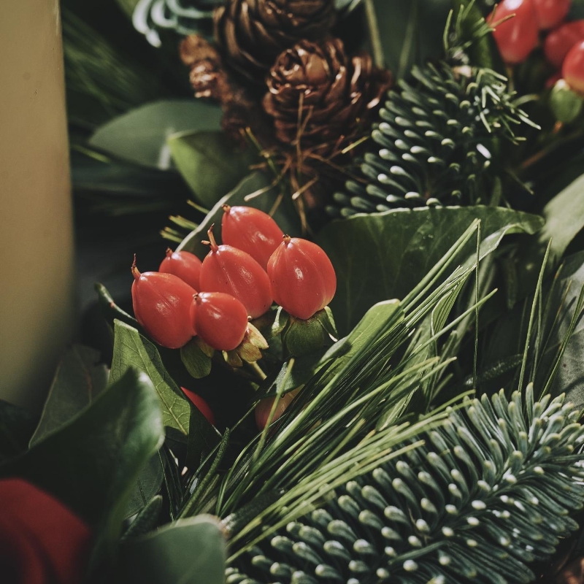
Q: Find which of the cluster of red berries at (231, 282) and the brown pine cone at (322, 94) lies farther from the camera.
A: the brown pine cone
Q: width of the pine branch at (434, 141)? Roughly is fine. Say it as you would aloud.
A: three centimetres
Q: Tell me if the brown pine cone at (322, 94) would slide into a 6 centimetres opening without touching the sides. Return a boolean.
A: true
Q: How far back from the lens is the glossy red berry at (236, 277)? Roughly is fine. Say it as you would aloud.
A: sixteen centimetres
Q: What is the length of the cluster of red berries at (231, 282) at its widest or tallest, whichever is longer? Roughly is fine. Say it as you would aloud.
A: three centimetres
